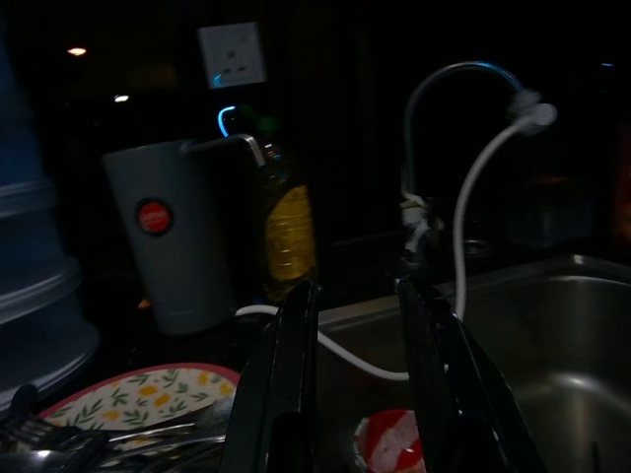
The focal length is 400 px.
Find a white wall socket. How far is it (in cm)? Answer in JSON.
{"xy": [233, 54], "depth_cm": 55.3}
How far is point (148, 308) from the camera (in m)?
0.57
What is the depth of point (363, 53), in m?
0.60
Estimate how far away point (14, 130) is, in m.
0.46
